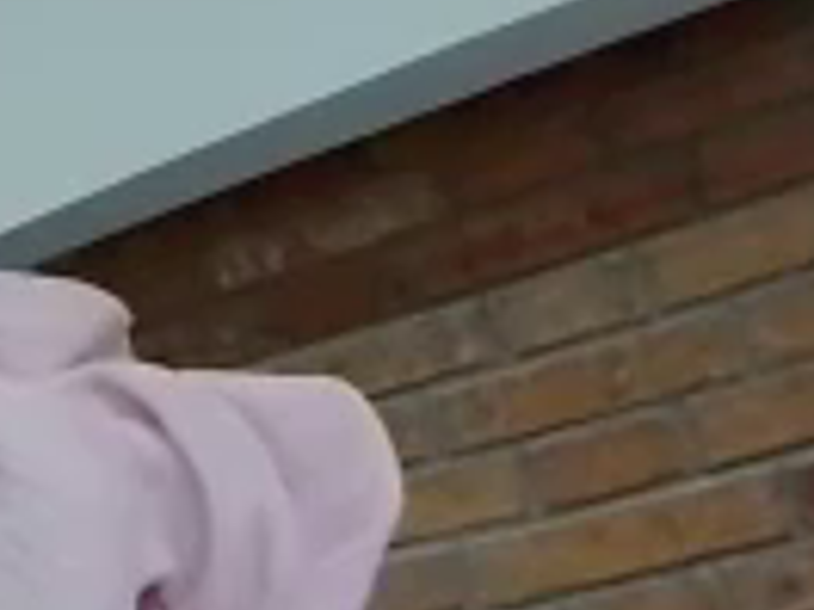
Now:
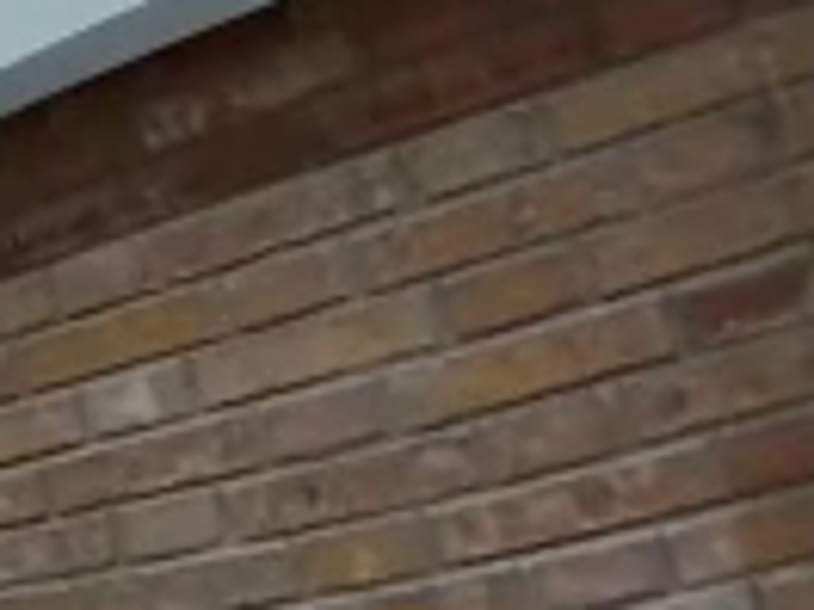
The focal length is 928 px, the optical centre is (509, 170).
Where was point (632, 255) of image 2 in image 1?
[741, 422]
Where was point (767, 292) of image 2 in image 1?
out of view
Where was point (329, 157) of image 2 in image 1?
[413, 306]
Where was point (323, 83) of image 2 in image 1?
[407, 226]
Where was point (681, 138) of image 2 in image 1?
[796, 293]
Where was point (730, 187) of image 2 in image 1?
out of view
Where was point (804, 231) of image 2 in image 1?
out of view
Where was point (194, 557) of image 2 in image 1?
out of view
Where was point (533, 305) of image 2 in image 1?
[631, 475]
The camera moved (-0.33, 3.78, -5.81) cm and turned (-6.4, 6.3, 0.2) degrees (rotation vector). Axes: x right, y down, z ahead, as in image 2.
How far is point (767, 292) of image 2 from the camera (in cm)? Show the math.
Same point in image 1: out of view, so can't triangulate
Estimated depth: about 69.0 cm
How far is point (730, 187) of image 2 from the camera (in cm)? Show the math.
Same point in image 1: out of view, so can't triangulate
Estimated depth: about 70.2 cm
